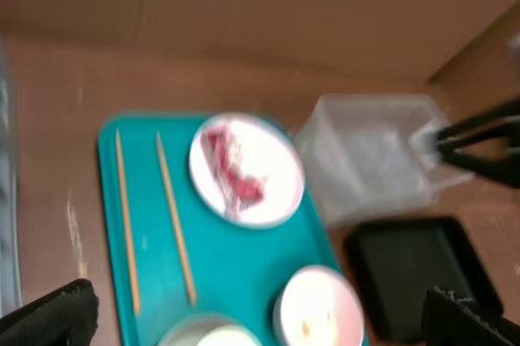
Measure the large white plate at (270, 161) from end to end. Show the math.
Actual span ~ 18.9 cm
Opposite edges: (196, 133), (296, 208)
Span in pixels = sqrt((296 - 196)**2 + (208 - 133)**2) = 125 px
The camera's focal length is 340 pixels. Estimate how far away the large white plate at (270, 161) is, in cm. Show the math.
Distance = focal length * actual span / span in pixels = 340 * 18.9 / 125 = 51.4 cm
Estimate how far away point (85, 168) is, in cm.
43.1
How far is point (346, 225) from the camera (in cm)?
57.3
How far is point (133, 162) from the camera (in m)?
0.461
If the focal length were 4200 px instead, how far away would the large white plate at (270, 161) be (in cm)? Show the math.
Distance = focal length * actual span / span in pixels = 4200 * 18.9 / 125 = 635.0 cm
